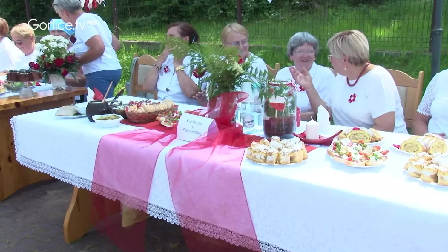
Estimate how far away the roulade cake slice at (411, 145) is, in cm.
160.9
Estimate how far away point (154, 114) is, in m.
2.180
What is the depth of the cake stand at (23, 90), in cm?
312.7
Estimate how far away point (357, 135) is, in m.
1.761
